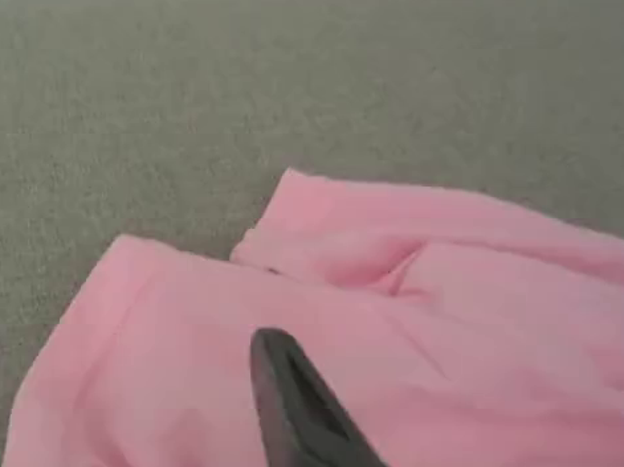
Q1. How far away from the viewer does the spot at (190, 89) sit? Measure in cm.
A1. 30.1 centimetres.

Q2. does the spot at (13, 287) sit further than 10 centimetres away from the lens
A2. Yes.

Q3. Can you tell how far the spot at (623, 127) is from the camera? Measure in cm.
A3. 40.3 centimetres.

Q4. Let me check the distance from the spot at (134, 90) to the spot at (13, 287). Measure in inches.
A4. 4.7 inches.

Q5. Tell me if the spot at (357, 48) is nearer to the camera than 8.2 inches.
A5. No.

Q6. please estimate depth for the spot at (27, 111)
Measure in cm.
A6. 25.9 centimetres.

